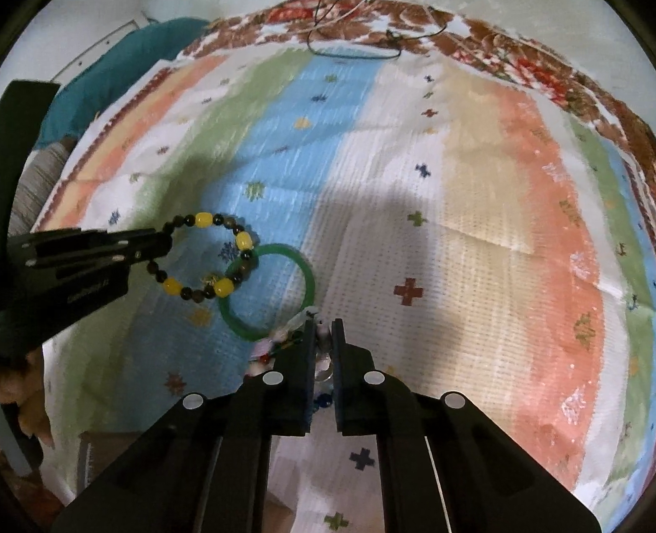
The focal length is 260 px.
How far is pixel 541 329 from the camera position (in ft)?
0.48

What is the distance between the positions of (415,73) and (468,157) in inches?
8.17

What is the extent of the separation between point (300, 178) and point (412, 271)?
125mm

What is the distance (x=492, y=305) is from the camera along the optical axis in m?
0.16

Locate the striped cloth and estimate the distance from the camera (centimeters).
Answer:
[454, 204], 19.7 centimeters

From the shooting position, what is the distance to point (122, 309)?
17.9 cm

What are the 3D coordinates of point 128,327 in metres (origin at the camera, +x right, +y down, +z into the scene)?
(-0.176, 0.054, 0.172)

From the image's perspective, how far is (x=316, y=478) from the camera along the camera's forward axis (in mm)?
124

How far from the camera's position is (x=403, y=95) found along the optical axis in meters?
0.28

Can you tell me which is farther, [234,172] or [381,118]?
[381,118]

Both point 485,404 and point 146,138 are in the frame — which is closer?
point 485,404

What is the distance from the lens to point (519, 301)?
159 millimetres

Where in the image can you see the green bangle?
(305, 270)

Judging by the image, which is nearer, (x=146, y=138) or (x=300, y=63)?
(x=146, y=138)

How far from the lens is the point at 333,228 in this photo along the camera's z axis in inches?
7.71

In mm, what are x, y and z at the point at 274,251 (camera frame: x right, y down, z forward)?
(-41, -11, 193)

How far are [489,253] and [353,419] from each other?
0.569ft

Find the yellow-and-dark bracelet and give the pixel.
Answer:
[201,220]

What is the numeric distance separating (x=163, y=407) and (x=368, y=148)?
0.949 feet

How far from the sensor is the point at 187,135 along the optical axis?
27.7 centimetres
